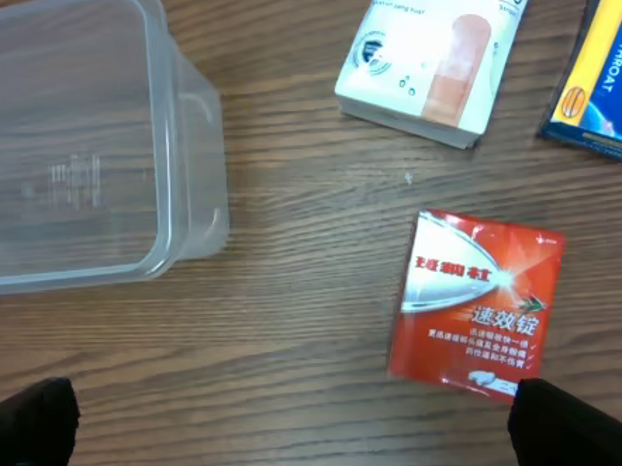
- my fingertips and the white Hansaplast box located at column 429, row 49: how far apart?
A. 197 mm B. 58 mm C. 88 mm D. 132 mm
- A
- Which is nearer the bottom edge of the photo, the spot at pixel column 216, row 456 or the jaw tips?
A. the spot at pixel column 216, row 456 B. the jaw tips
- A
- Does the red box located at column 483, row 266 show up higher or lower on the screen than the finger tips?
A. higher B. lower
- A
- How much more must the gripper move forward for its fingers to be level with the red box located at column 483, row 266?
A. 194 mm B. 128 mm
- B
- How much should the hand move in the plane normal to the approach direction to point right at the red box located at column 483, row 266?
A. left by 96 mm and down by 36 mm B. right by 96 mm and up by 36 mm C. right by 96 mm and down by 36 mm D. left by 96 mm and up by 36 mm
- C
